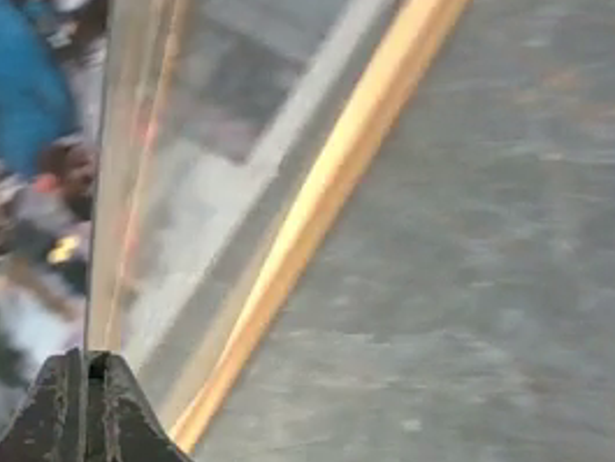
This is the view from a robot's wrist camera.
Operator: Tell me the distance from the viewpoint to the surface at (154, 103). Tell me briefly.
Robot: Around 57.2 cm.
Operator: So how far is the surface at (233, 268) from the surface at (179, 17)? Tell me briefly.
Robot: I get 15.2 cm.
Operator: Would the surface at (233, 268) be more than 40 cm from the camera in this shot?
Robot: Yes.
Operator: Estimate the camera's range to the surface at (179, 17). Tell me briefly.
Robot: Roughly 57.8 cm.
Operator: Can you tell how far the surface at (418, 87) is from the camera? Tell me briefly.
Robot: That's 53.3 cm.
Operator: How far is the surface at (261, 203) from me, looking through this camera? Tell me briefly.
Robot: About 54.1 cm from the camera.
